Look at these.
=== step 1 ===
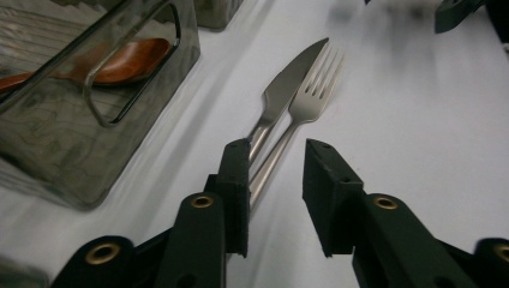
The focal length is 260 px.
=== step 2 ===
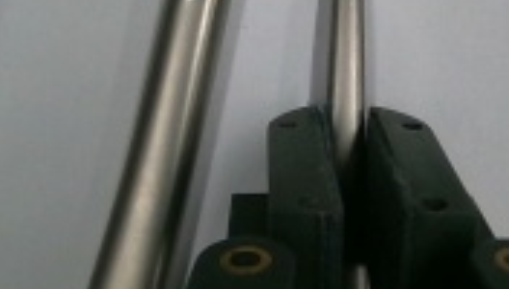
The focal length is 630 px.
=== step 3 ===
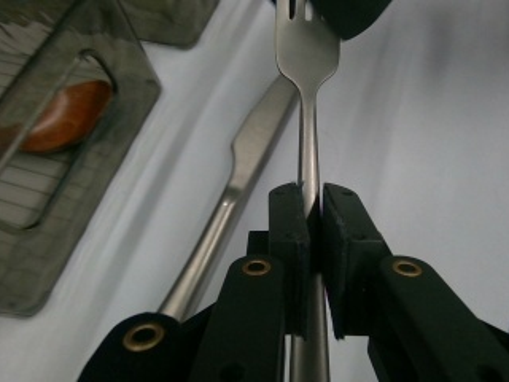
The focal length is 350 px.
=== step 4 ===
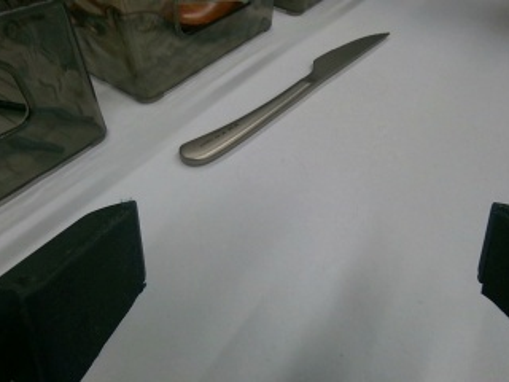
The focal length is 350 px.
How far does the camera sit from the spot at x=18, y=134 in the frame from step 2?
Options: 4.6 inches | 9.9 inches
4.6 inches
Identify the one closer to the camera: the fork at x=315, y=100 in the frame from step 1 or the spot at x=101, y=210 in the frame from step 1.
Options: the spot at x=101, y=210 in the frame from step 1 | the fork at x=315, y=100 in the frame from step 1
the spot at x=101, y=210 in the frame from step 1
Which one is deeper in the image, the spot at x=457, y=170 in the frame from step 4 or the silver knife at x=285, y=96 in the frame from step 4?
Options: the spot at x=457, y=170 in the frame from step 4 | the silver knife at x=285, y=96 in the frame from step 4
the silver knife at x=285, y=96 in the frame from step 4
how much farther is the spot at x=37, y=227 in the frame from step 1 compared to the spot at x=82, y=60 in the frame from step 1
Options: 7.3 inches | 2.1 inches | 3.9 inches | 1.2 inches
1.2 inches
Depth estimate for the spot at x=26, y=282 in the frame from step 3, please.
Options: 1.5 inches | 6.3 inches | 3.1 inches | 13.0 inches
6.3 inches
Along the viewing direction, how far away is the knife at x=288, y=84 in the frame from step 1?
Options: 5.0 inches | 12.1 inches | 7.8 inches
7.8 inches
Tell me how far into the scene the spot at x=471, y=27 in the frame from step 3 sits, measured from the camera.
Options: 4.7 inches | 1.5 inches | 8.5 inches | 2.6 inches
8.5 inches
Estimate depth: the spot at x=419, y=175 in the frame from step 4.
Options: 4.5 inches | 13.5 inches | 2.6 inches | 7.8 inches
7.8 inches
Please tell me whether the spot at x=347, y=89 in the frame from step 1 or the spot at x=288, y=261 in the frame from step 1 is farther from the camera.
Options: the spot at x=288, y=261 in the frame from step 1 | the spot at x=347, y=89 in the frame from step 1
the spot at x=347, y=89 in the frame from step 1
